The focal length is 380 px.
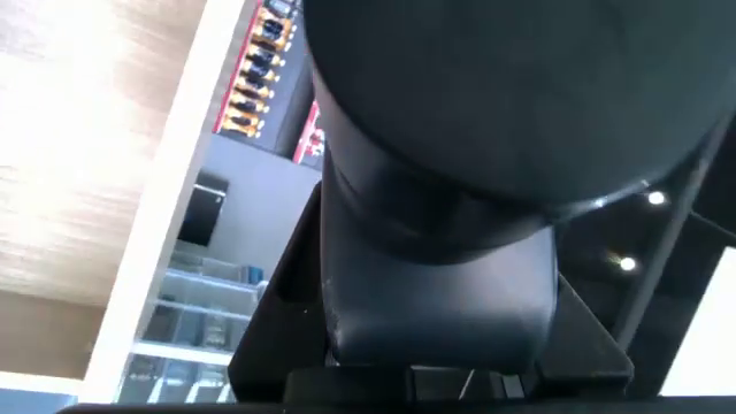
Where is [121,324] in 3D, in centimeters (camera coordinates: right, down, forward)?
(-22.1, 10.9, 32.9)

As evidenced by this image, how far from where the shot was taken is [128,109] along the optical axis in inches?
17.18

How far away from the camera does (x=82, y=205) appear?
1.437 feet

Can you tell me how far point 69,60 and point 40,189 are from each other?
0.149m

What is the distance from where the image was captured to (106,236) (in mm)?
456

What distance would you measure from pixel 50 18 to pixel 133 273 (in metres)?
0.300

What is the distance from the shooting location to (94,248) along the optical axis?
1.486ft

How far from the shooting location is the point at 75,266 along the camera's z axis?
0.448 metres

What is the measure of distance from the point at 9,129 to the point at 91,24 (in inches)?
5.69

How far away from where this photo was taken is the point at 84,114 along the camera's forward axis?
421 millimetres

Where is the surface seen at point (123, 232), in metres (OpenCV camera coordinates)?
(-0.307, 0.037, 0.464)

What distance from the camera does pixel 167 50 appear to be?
1.437 ft

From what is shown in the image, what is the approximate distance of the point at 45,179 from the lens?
0.420 meters

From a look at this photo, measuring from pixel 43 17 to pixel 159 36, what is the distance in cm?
10.9

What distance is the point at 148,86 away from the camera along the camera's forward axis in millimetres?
439

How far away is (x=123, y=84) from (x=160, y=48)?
0.059m

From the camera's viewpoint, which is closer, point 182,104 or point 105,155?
point 182,104

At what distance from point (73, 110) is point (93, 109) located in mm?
20

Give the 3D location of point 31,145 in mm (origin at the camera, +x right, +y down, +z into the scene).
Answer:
(-375, -64, 410)

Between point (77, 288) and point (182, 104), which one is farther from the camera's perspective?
point (77, 288)
